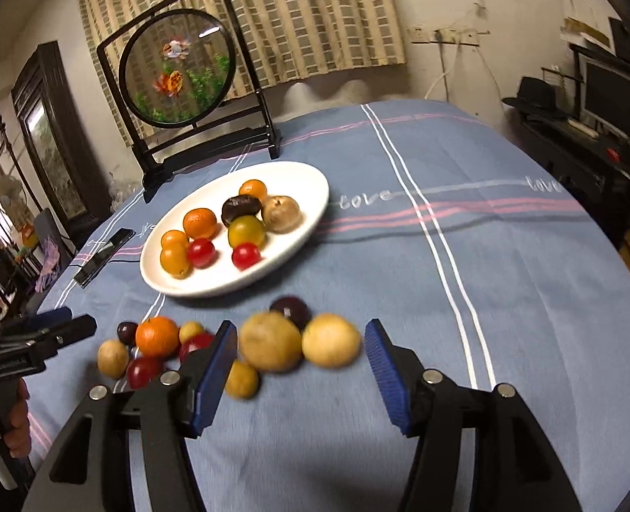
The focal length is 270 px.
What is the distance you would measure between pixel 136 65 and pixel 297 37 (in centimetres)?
66.8

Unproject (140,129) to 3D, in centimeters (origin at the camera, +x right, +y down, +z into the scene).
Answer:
(-88.5, -65.4, 103.9)

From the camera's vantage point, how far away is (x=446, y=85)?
35.79 inches

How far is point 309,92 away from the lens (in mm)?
1022

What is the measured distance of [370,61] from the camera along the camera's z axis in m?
0.80

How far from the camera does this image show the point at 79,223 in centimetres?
130.0

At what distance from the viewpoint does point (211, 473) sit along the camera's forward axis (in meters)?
0.12

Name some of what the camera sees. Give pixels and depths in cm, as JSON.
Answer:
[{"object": "white plate", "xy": [219, 290], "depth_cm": 22.7}, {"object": "framed round goldfish screen", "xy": [176, 69], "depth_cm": 42.5}, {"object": "black phone", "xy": [104, 254], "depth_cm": 39.7}]

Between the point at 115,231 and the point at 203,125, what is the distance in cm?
31.3

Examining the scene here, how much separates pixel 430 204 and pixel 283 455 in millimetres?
269

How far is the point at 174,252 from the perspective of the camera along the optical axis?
269 millimetres

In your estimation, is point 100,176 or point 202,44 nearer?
point 202,44

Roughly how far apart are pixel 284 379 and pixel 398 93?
3.957ft

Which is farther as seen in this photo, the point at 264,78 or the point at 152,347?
the point at 264,78

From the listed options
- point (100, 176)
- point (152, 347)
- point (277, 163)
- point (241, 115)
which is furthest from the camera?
point (100, 176)

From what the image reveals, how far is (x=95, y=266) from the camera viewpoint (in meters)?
0.37

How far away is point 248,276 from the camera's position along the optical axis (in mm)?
221

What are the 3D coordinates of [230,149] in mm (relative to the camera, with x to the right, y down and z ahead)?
(-195, -249, 563)
